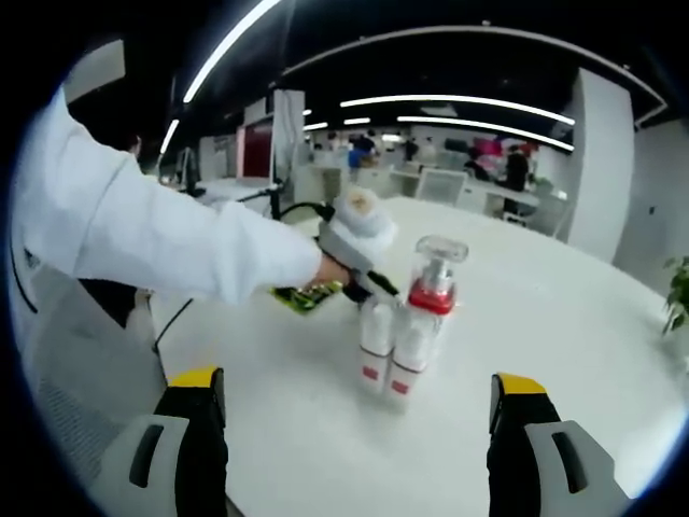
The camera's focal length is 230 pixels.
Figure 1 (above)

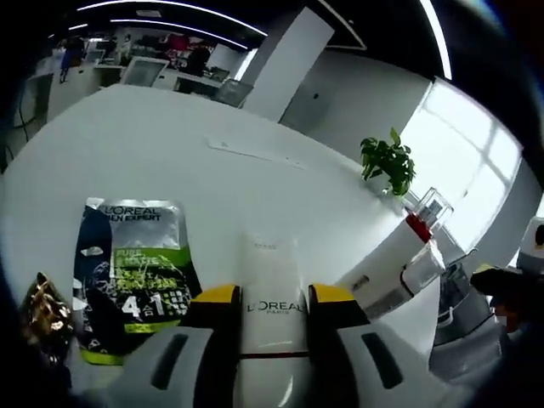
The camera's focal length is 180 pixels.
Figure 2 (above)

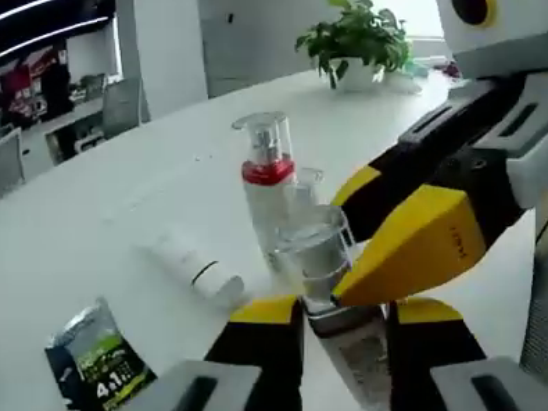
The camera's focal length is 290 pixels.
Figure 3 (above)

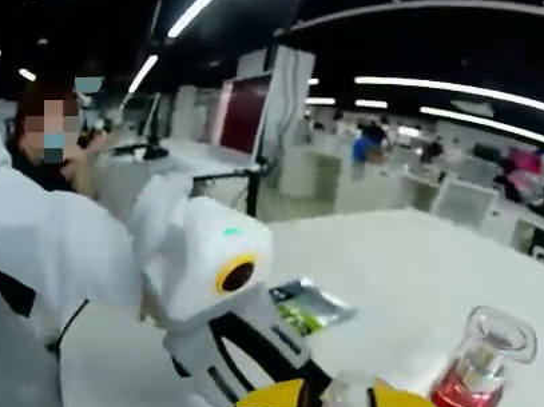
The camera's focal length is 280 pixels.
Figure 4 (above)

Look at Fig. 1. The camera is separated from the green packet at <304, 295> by 38 cm.
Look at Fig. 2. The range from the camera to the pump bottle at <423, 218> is 14 cm.
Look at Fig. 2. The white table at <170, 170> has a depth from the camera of 22 cm.
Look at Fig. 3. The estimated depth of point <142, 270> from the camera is 35 cm.
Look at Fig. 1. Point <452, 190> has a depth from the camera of 176 cm.
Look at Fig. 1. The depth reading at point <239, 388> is 21 cm.
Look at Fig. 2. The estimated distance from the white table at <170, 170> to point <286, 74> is 282 cm.
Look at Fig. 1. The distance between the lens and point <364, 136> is 419 cm.
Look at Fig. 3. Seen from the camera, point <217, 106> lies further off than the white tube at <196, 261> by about 73 cm.
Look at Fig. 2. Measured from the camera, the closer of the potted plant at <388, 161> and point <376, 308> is point <376, 308>.
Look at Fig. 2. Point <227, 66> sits 379 cm from the camera.
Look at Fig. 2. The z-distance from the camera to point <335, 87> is 258 cm.
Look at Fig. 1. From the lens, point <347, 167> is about 277 cm away.
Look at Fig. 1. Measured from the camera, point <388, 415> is 20 cm away.
